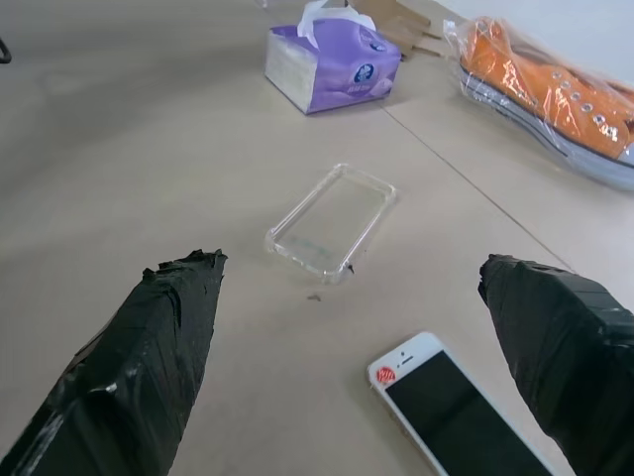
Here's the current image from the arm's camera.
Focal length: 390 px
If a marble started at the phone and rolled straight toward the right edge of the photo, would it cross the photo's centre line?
no
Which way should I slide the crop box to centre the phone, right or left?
right
